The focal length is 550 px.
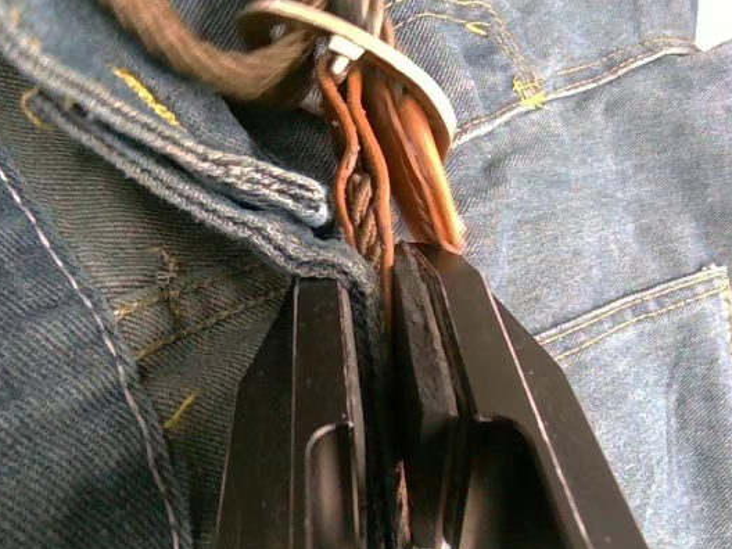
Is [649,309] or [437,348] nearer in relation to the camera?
[437,348]

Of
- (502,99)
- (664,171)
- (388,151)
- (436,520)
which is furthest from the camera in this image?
(664,171)

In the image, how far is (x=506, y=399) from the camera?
0.203ft

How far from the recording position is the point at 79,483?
3.10 inches

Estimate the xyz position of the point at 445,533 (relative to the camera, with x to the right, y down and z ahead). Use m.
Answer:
(0.010, 0.032, 0.069)

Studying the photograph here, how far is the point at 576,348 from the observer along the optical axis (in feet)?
0.570

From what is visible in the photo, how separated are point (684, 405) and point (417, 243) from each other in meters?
0.155

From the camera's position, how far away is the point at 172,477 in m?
0.086

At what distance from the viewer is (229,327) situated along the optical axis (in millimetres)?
100

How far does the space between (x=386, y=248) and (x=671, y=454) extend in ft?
0.513

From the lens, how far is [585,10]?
0.227m

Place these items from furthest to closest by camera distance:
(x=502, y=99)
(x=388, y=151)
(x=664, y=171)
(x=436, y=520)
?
(x=664, y=171) > (x=502, y=99) > (x=388, y=151) > (x=436, y=520)

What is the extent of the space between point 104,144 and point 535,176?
0.443ft

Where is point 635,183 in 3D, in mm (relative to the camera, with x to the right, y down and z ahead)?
(104, -35, 216)

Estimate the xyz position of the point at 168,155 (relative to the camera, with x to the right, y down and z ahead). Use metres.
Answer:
(-0.030, -0.018, 0.081)

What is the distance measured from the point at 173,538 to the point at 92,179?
0.061 metres

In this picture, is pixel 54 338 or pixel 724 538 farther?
pixel 724 538

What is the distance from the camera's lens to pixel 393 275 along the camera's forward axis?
86 millimetres

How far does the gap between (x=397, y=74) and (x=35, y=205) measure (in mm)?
65

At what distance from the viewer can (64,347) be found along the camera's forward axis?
3.28 inches

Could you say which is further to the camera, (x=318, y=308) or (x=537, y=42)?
(x=537, y=42)

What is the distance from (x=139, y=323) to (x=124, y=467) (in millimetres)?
24

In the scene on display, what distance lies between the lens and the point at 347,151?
92mm
